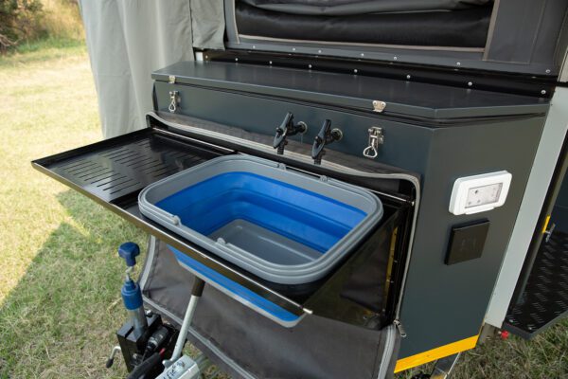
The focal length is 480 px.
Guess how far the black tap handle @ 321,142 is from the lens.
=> around 94.6 centimeters
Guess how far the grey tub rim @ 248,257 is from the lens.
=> around 78.5 centimeters
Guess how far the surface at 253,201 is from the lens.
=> around 112.0 centimeters
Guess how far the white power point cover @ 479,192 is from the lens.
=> around 93.6 centimeters
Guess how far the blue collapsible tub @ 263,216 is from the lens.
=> around 111.8 centimeters
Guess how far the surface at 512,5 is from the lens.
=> around 94.6 centimeters
